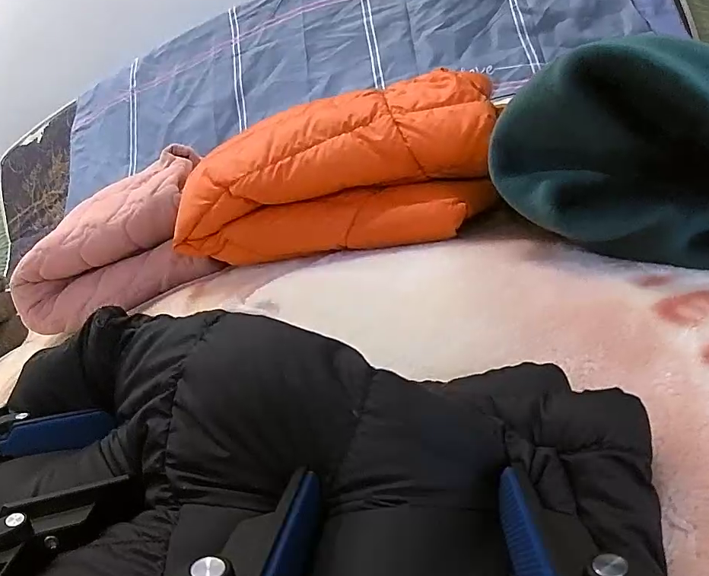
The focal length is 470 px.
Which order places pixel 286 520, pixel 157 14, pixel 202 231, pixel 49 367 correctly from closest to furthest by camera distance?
pixel 286 520 → pixel 49 367 → pixel 202 231 → pixel 157 14

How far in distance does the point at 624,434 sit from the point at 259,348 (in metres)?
0.103

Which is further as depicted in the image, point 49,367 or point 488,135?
point 488,135

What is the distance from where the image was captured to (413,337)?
200 mm

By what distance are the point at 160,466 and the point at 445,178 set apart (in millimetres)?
224

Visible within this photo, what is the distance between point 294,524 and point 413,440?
3.8 centimetres

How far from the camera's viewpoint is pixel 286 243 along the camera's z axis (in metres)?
0.296

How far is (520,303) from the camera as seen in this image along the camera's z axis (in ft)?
0.630

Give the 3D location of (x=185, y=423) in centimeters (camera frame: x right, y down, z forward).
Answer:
(-4.9, 3.7, 12.5)

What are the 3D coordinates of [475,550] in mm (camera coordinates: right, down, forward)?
(26, 58, 91)

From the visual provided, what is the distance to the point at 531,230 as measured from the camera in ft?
0.817

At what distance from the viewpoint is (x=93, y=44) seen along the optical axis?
3.761ft

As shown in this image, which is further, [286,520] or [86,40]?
[86,40]

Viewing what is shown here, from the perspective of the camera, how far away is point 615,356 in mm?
144

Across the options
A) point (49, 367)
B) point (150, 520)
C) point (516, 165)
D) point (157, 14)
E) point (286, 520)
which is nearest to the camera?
point (286, 520)

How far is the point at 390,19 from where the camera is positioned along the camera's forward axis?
0.881m

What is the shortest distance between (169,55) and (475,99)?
1046mm

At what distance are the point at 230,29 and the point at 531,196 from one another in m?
1.044

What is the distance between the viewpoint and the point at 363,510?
4.09 inches

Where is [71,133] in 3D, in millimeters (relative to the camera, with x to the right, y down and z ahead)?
(-809, -465, 1115)

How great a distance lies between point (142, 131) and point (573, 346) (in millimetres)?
1149

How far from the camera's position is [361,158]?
0.899 ft
